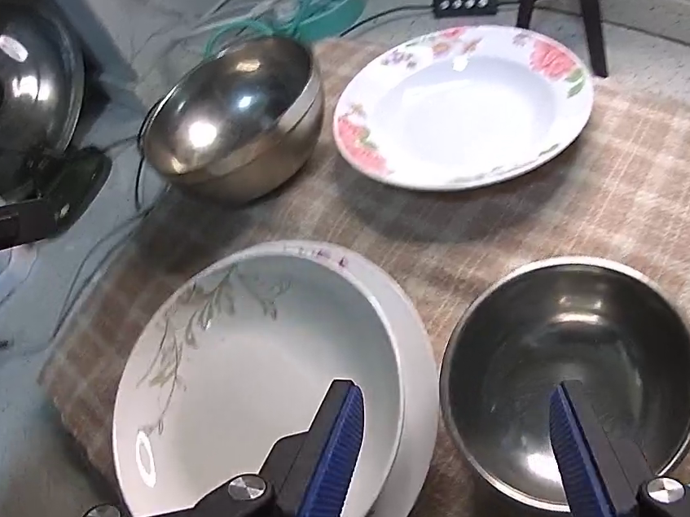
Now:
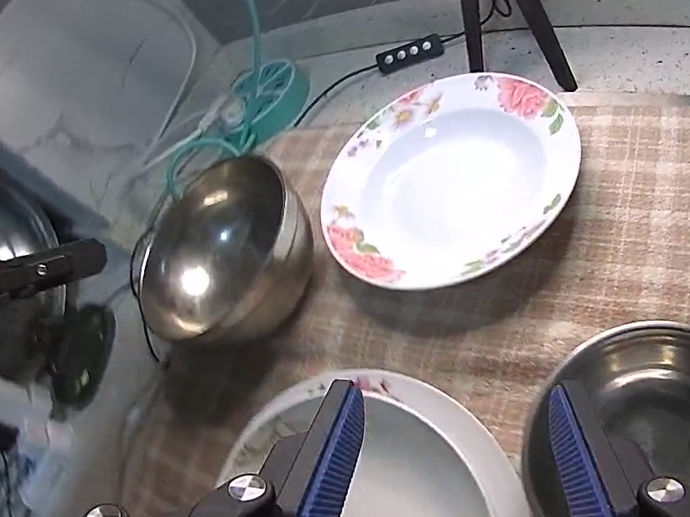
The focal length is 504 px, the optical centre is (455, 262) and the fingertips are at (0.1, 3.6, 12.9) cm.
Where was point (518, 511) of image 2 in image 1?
[428, 410]
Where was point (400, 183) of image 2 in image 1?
[417, 101]
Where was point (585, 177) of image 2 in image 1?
[587, 143]
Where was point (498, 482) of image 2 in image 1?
[418, 379]
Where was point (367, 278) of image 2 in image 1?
[360, 166]
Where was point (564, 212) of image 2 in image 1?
[556, 164]
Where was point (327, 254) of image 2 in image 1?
[329, 144]
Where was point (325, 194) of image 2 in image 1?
[345, 93]
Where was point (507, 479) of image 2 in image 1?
[427, 378]
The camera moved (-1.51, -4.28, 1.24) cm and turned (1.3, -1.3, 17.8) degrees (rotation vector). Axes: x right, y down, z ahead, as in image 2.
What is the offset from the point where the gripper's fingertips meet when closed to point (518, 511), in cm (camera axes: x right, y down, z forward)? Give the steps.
Match in image 1: (428, 410)
Lens distortion: too large to triangulate
Estimated depth ≈ 21.6 cm
Right of the camera ≈ 3.0 cm
Down from the camera ≈ 11.8 cm
From the fingertips = (right, down, depth) − fingertips = (3.0, 11.8, 21.6) − (0.1, 3.6, 12.9) = (2.9, 8.2, 8.7) cm
Between the fingers? no
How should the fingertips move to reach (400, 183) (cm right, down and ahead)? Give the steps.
Match in image 1: (417, 101)
Lens distortion: too large to triangulate
Estimated depth ≈ 36.0 cm
Right of the camera = (x − centre x) × depth ÷ focal length = (400 − 455) × 36.0 ÷ 504 = -3.9 cm
Down from the camera = (y − centre y) × depth ÷ focal length = (183 − 262) × 36.0 ÷ 504 = -5.6 cm
From the fingertips = (right, down, depth) − fingertips = (-3.9, -5.6, 36.0) − (0.1, 3.6, 12.9) = (-4.0, -9.2, 23.1) cm
Between the fingers? no
